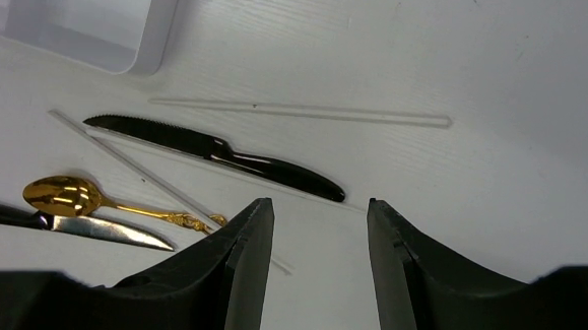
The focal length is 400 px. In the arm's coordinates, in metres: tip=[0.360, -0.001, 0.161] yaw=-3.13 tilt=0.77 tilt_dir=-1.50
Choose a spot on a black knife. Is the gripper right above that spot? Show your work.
Black knife: pixel (207, 147)
Where the gripper would land: (334, 160)
Gap right in the image: about -0.100 m
Gap up in the image: about 0.010 m
Image right, in the arm's axes = (cos(yaw), sin(yaw)) = (cos(-3.13), sin(-3.13)) = (-1.000, -0.012)
Image up, in the arm's axes = (-sin(yaw), cos(yaw)) = (0.012, -1.000)
Move = gap right * image right + gap up * image up = -0.100 * (-1.000, -0.012) + 0.010 * (0.012, -1.000) = (0.100, -0.009) m
Goal = tip + move = (0.360, -0.001) + (0.100, -0.009) = (0.460, -0.010) m
Distance to move = sqrt(0.100^2 + (-0.009)^2) = 0.100 m
Lined up (within 0.02 m)? 0.100 >= 0.02, so no
